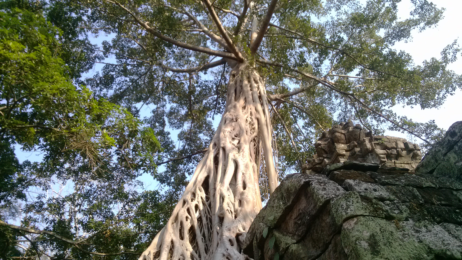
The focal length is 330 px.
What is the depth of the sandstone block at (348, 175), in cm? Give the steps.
Edges: (329, 178), (369, 175)
Actual size ≈ 23.1 cm
Size in the image = √((369 - 329)² + (178 - 175)²) = 40 px
Distance from the camera = focal length · actual size / size in the image = 330 · 23.1 / 40 = 190.6 cm
